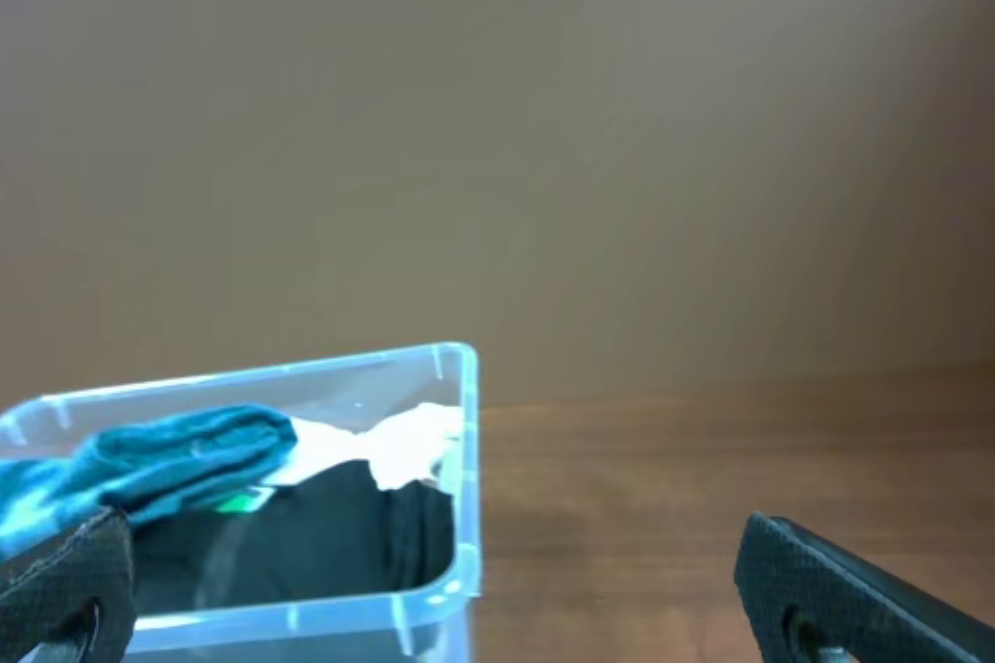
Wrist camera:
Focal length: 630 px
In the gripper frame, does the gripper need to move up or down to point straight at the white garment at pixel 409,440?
down
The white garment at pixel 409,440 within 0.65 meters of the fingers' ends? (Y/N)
Y
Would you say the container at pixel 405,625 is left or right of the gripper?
left
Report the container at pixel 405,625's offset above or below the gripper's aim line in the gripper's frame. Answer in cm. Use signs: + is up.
-14.2
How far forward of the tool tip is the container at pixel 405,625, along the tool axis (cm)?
10.0
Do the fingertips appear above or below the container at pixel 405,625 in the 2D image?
above
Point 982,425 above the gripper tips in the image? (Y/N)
Y
